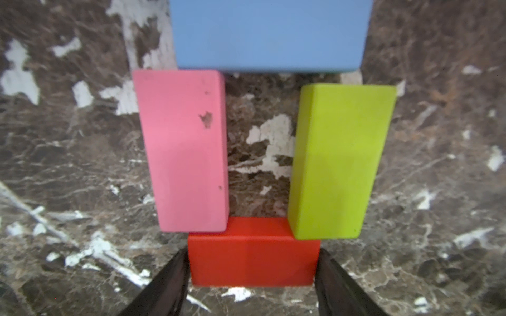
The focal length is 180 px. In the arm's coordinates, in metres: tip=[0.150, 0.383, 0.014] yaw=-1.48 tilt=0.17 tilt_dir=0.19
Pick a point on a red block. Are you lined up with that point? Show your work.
Red block: pixel (252, 246)
Going straight down, the gripper lands at: (252, 259)
Error right in the image: about 0.000 m
Error up in the image: about 0.016 m
Image right, in the arm's axes = (cos(yaw), sin(yaw)) = (cos(-1.48), sin(-1.48)) = (0.091, -0.996)
Image up, in the arm's axes = (-sin(yaw), cos(yaw)) = (0.996, 0.091)
Move = error right * image right + error up * image up = 0.000 * (0.091, -0.996) + 0.016 * (0.996, 0.091) = (0.016, 0.001) m
Target = tip + move = (0.150, 0.383) + (0.016, 0.001) = (0.166, 0.384) m
Length of the move = sqrt(0.016^2 + 0.001^2) = 0.016 m
Lined up (within 0.02 m)? 0.016 < 0.02, so yes
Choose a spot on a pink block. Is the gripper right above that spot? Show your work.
Pink block: pixel (183, 150)
Going straight down, the gripper lands at: (252, 259)
Error right in the image: about -0.026 m
Error up in the image: about 0.060 m
Image right, in the arm's axes = (cos(yaw), sin(yaw)) = (cos(-1.48), sin(-1.48)) = (0.091, -0.996)
Image up, in the arm's axes = (-sin(yaw), cos(yaw)) = (0.996, 0.091)
Move = error right * image right + error up * image up = -0.026 * (0.091, -0.996) + 0.060 * (0.996, 0.091) = (0.057, 0.031) m
Target = tip + move = (0.150, 0.383) + (0.057, 0.031) = (0.207, 0.414) m
Length of the move = sqrt(0.057^2 + 0.031^2) = 0.065 m
Lined up (within 0.02 m)? 0.065 >= 0.02, so no
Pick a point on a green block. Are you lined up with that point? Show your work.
Green block: pixel (339, 158)
Going straight down, the gripper lands at: (252, 259)
Error right in the image: about 0.032 m
Error up in the image: about 0.057 m
Image right, in the arm's axes = (cos(yaw), sin(yaw)) = (cos(-1.48), sin(-1.48)) = (0.091, -0.996)
Image up, in the arm's axes = (-sin(yaw), cos(yaw)) = (0.996, 0.091)
Move = error right * image right + error up * image up = 0.032 * (0.091, -0.996) + 0.057 * (0.996, 0.091) = (0.060, -0.027) m
Target = tip + move = (0.150, 0.383) + (0.060, -0.027) = (0.210, 0.356) m
Length of the move = sqrt(0.060^2 + (-0.027)^2) = 0.066 m
Lined up (within 0.02 m)? 0.066 >= 0.02, so no
